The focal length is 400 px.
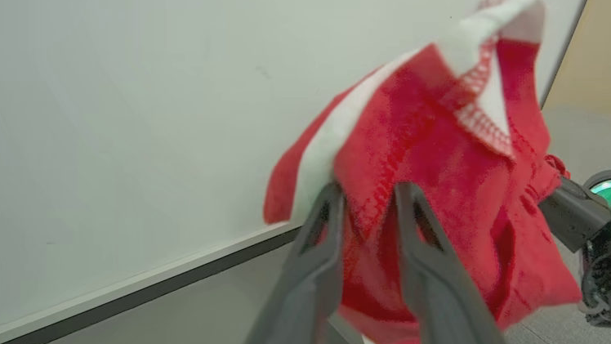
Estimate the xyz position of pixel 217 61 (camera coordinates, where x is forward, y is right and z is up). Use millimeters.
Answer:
(668, -141, 179)

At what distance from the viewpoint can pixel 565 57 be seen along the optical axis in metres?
1.379

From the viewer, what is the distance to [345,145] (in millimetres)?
103

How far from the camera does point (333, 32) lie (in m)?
0.777

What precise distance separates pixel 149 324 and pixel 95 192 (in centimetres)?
28.3

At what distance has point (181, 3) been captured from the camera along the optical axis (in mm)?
592

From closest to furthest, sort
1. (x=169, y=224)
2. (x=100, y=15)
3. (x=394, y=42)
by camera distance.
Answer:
(x=100, y=15), (x=169, y=224), (x=394, y=42)

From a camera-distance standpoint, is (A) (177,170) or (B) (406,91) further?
(A) (177,170)

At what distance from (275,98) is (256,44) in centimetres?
11.4

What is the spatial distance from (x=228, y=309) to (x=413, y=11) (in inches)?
29.99

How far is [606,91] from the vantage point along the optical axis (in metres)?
1.301

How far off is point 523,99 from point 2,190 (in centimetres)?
65.6

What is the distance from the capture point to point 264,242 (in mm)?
935

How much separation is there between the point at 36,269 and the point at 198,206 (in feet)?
0.856

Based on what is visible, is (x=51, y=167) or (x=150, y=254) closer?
(x=51, y=167)

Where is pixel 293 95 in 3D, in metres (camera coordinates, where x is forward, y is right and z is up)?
(0.796, -0.022, 0.151)

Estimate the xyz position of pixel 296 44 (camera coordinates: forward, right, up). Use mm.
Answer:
(742, -15, 236)

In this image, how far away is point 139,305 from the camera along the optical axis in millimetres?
803

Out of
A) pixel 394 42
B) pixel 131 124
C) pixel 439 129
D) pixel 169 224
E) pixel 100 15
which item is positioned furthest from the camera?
pixel 394 42

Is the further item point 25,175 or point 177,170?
point 177,170

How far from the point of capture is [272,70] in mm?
738

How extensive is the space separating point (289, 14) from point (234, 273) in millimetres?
554

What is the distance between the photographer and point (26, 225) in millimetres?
612
